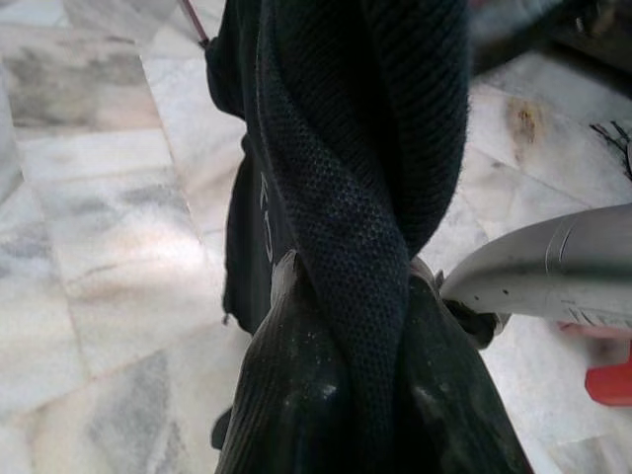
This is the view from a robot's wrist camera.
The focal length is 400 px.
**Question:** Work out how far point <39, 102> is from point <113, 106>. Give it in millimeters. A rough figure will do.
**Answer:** About 166 mm

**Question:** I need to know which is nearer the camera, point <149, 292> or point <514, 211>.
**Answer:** Point <149, 292>

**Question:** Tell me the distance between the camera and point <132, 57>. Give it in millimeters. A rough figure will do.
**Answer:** About 1015 mm

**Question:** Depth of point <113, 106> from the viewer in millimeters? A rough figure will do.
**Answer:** About 953 mm

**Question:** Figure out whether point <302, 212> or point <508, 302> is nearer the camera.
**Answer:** Point <302, 212>

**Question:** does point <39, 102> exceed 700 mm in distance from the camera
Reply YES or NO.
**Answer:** YES

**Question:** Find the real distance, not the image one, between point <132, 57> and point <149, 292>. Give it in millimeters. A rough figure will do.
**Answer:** About 631 mm

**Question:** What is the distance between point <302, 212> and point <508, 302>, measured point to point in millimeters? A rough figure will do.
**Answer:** About 394 mm

